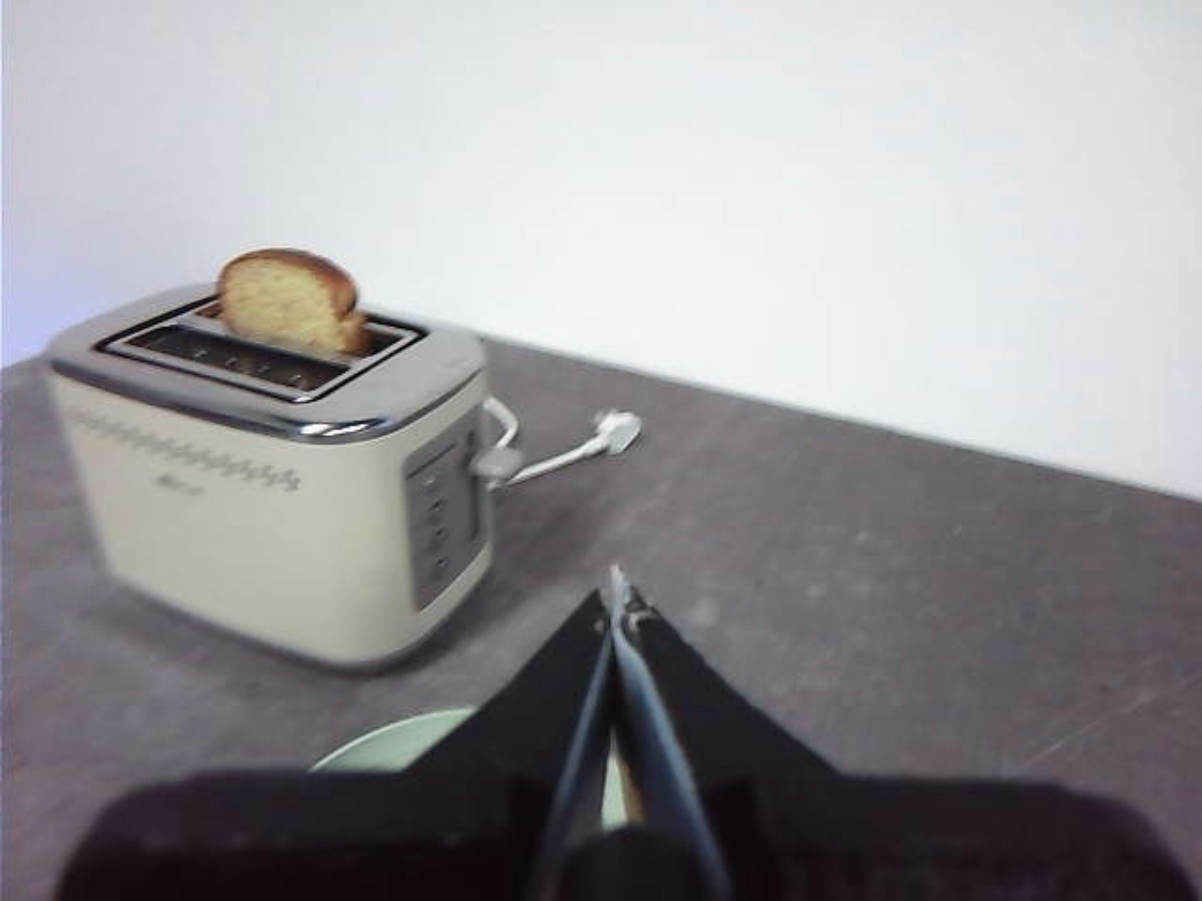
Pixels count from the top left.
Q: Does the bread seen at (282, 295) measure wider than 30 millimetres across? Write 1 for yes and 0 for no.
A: 1
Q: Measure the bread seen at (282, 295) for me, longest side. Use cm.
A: 9.2
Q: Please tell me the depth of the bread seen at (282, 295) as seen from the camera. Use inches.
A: 20.6
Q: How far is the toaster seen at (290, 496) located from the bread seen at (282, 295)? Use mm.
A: 144
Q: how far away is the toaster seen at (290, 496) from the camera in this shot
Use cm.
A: 45.0
